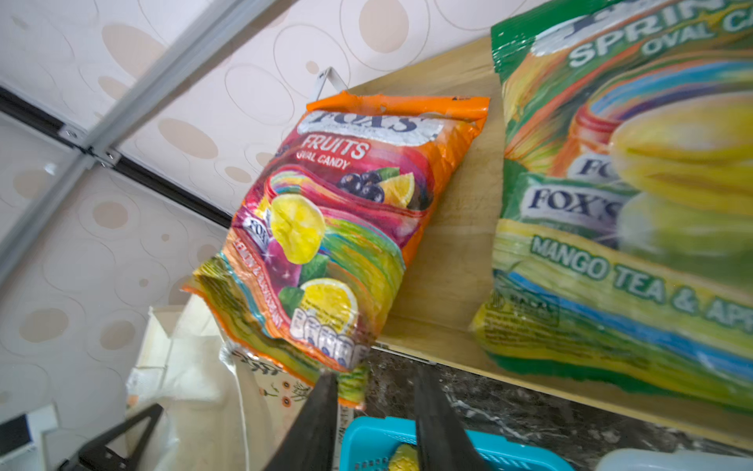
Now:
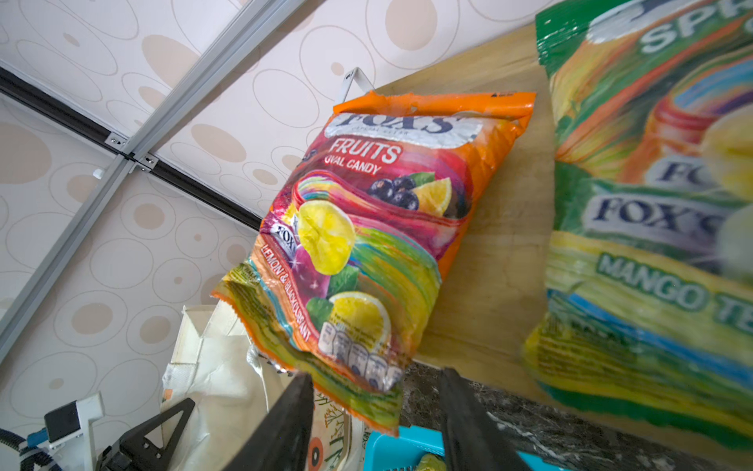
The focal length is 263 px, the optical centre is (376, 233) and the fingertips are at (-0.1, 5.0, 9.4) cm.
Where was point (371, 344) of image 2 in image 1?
[339, 325]
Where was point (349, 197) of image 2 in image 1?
[320, 190]
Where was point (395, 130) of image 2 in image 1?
[364, 128]
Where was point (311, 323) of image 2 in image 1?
[283, 311]
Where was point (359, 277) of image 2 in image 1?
[328, 265]
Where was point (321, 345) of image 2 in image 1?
[293, 331]
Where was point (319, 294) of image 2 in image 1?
[291, 283]
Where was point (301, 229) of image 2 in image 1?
[274, 222]
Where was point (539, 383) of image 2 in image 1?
[487, 353]
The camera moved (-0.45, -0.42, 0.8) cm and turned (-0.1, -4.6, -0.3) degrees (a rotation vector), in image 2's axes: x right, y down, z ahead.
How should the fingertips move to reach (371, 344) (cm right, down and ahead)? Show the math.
Same point in image 1: (339, 325)
Lens distortion: small
Corrected for the turn = (339, 325) rotated by (0.1, 4.6, 0.3) degrees = (360, 324)
Parallax in y = 324 − 344 = -20 px
Pixels from centre = 324 − 233 = 91 px
Depth = (focal length × move down − pixels from centre × move ahead) / parallax = (263 × (-0.42) − 91 × 0.8) / (-20) = (-110.46 − 72.8) / (-20) = -183.26 / (-20) = 9.2 cm
Right of the camera ≈ -0.2 cm
Down from the camera ≈ 3.6 cm
Offset = (right, down, depth) − fingertips = (-0.2, 3.6, 9.2) − (-0.1, 5.0, 9.4) = (-0.1, -1.4, -0.2) cm
Between the fingers? maybe
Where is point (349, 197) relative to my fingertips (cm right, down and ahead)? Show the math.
Same point in image 1: (320, 190)
Lens distortion: small
Corrected for the turn = (320, 190) rotated by (0.1, 4.6, 0.3) degrees = (342, 190)
Parallax in x = 342 − 349 = -7 px, too small to triangulate
Depth by eye ≈ 11.2 cm
Right of the camera = (x − centre x) × depth / focal length = (349 − 376) × 11.2 / 263 = -1.1 cm
Down from the camera = (y − centre y) × depth / focal length = (197 − 233) × 11.2 / 263 = -1.5 cm
Offset = (right, down, depth) − fingertips = (-1.1, -1.5, 11.2) − (-0.1, 5.0, 9.4) = (-1.0, -6.5, 1.8) cm
Between the fingers? no
